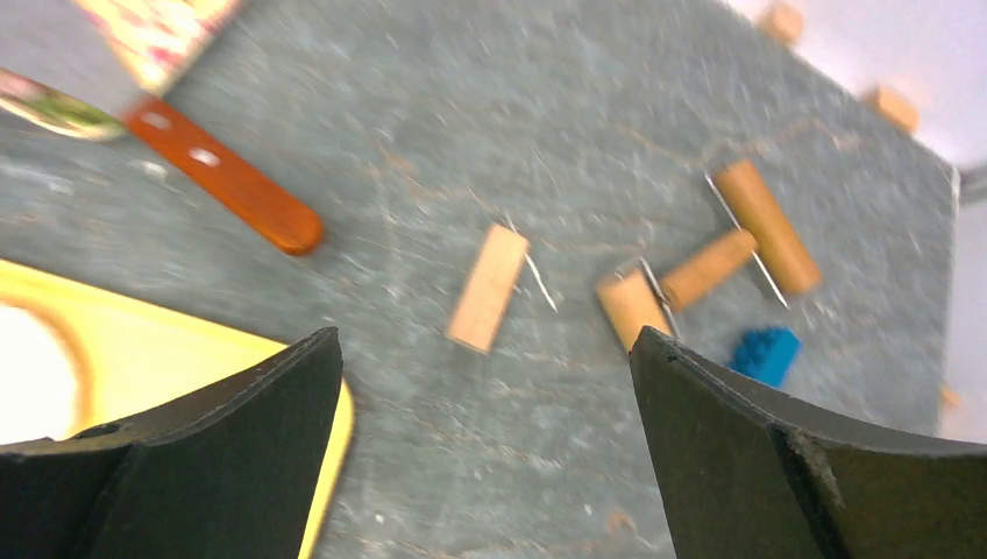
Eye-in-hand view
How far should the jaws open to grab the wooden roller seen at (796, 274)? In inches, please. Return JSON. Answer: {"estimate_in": 1}
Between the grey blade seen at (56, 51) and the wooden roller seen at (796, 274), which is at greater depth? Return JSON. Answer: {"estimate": "wooden roller"}
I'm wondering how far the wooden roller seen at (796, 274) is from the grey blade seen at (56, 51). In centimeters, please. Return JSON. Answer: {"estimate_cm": 47}
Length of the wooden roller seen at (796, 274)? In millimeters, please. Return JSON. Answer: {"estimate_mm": 109}
